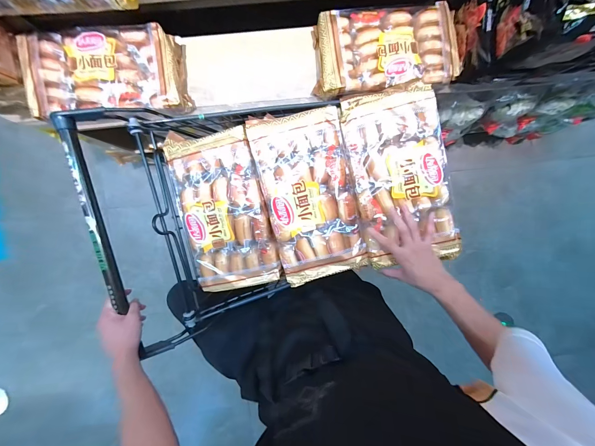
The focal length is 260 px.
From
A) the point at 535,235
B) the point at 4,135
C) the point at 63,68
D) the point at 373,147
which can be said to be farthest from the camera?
the point at 535,235

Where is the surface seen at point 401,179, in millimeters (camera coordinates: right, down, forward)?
(210, -88, 520)

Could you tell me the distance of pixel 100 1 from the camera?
0.492 m

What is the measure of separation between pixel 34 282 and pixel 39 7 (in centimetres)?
176.1

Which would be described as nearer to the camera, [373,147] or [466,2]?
[373,147]

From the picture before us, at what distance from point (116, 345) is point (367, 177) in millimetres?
574

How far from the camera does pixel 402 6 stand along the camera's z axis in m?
0.633

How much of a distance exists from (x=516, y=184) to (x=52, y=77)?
2.106 m

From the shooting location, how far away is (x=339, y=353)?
388mm

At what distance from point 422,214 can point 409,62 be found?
38.0 centimetres

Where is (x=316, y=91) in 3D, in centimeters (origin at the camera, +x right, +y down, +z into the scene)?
(5.0, -34.4, 66.9)

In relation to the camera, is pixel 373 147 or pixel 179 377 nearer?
pixel 373 147

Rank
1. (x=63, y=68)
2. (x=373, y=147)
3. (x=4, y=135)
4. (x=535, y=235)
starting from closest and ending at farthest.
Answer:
(x=373, y=147), (x=63, y=68), (x=4, y=135), (x=535, y=235)

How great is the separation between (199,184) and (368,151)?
1.203 ft

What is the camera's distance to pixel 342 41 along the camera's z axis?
24.27 inches

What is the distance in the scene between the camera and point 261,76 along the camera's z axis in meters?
0.752

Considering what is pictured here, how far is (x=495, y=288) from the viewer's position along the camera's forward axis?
168.0 centimetres

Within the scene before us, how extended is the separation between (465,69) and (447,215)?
406mm

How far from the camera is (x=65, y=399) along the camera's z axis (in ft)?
5.253

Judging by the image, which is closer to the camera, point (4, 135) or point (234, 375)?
point (234, 375)

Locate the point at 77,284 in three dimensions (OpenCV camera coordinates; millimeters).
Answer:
(-1318, 366, 1534)

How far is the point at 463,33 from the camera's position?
62.9 cm

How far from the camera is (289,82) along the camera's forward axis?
727 mm
